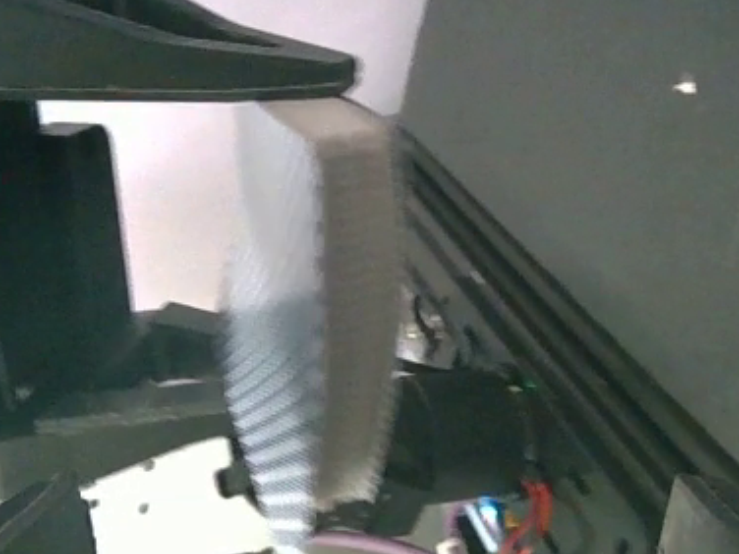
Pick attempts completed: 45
quick check: the surface at <429, 492> or the point at pixel <346, 287> closer to cam? the point at pixel <346, 287>
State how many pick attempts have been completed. 45 pick attempts have been completed.
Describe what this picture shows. A blurry view from a robot's gripper shows a pale, block-like object with a translucent whitish side touching a dark gripper finger, with black machinery, colored wires and a dark grey surface behind it.
Camera distance of the surface at <415, 539>? 49.4 cm
I want to know how far the surface at <604, 299> is from the camera. 34.8 cm
